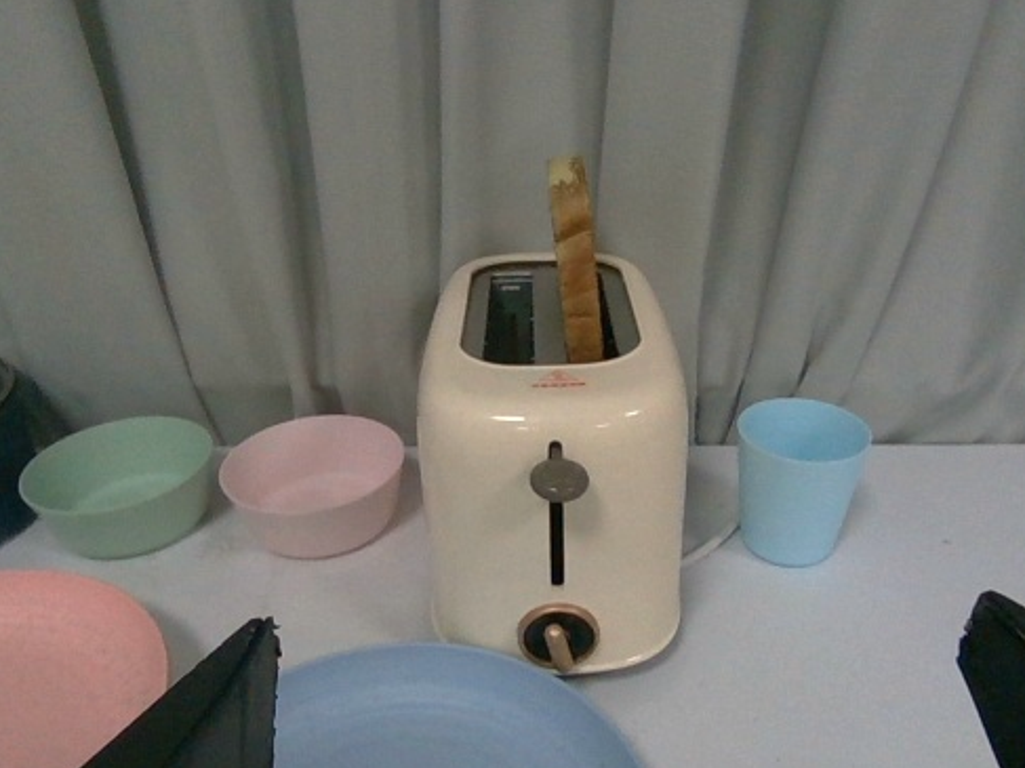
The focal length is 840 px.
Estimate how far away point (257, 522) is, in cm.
50.5
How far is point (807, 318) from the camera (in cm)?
54.6
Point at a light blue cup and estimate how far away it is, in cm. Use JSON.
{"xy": [809, 493], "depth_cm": 47.4}
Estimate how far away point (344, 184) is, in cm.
50.1
